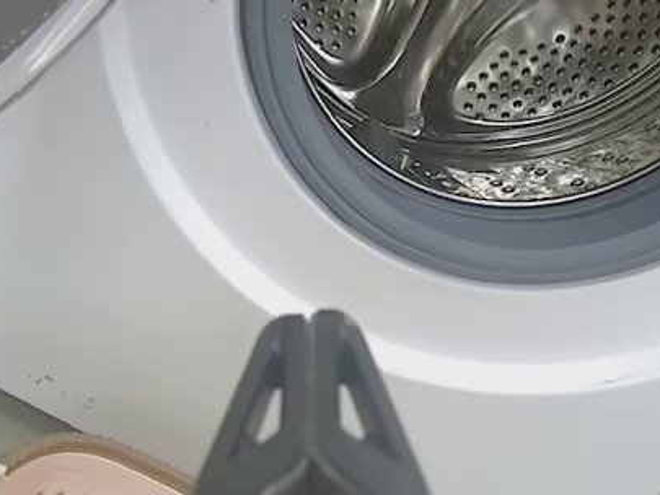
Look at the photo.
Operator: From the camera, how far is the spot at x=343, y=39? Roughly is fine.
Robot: About 0.83 metres.
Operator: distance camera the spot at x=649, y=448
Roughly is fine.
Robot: About 0.56 metres.
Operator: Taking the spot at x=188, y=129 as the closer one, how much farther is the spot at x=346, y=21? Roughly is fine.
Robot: About 0.33 metres.
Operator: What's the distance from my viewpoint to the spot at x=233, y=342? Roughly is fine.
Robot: About 0.55 metres.
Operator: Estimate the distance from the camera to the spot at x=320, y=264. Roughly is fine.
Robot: About 0.53 metres.
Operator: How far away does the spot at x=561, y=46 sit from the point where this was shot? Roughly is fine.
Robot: About 0.81 metres.
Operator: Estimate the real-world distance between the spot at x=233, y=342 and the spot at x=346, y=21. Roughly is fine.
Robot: About 0.40 metres.
